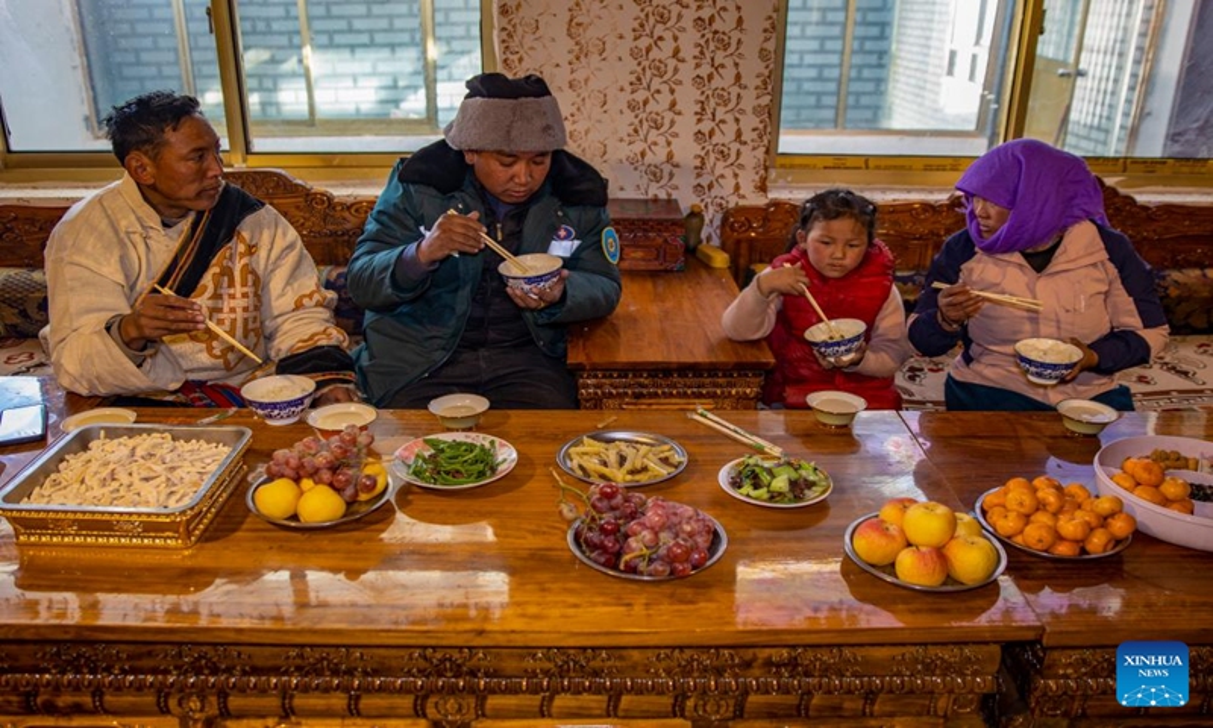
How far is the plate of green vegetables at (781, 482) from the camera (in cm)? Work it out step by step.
Opposite edges: (717, 477), (832, 488)
Actual span: about 21.6 cm
Span in pixels = sqrt((832 - 717)^2 + (488 - 477)^2) = 116 px
Focal length: about 950 px
Depth = focal length * actual span / span in pixels = 950 * 21.6 / 116 = 176.9 cm
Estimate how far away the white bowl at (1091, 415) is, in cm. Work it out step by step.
Opposite edges: (1055, 408), (1119, 415)
Actual span: about 13.6 cm
Span in pixels = sqrt((1119 - 1055)^2 + (415 - 408)^2) = 64 px
Depth = focal length * actual span / span in pixels = 950 * 13.6 / 64 = 201.9 cm
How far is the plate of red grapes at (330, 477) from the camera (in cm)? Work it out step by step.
Opposite edges: (248, 505), (386, 468)
Actual span: about 25.4 cm
Span in pixels = sqrt((386 - 248)^2 + (505 - 468)^2) = 143 px
Depth = focal length * actual span / span in pixels = 950 * 25.4 / 143 = 168.7 cm
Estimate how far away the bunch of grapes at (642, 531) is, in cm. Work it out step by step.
Opposite edges: (573, 517), (712, 557)
Actual span: about 23.5 cm
Span in pixels = sqrt((712 - 573)^2 + (557 - 517)^2) = 145 px
Depth = focal length * actual span / span in pixels = 950 * 23.5 / 145 = 154.0 cm
